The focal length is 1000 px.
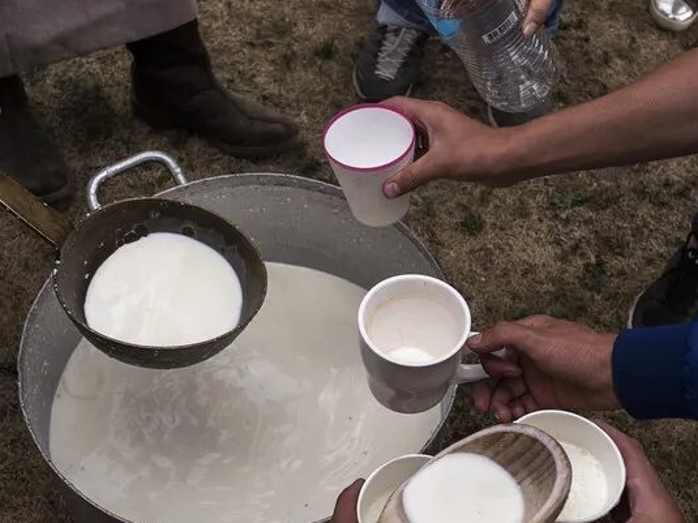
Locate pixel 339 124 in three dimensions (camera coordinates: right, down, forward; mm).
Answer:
(-17, -244, 1833)

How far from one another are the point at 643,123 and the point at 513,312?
0.90m

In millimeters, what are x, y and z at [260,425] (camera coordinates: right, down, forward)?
(-186, 344, 2060)

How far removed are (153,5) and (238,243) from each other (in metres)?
0.89

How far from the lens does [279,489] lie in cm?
198

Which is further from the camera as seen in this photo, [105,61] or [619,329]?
[105,61]

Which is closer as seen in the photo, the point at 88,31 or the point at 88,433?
the point at 88,433

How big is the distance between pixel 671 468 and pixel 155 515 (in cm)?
119

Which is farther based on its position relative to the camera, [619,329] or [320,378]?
[619,329]

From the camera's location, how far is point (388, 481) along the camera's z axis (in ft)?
4.92

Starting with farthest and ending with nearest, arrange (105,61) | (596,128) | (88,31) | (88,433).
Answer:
1. (105,61)
2. (88,31)
3. (88,433)
4. (596,128)

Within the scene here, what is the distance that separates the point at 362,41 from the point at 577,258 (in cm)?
101

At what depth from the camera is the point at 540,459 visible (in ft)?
4.46

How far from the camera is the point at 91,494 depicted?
1953 mm

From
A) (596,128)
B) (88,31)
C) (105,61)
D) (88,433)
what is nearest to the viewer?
(596,128)

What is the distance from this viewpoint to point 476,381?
1.99m

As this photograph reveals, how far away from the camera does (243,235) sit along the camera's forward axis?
191 cm

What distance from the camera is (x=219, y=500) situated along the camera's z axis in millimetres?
1962

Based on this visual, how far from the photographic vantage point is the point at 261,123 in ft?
9.26

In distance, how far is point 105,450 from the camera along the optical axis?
2.04m

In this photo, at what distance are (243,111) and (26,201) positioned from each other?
44.0 inches

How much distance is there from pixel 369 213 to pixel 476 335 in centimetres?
30

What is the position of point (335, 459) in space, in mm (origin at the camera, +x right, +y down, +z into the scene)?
(-27, 408, 2023)
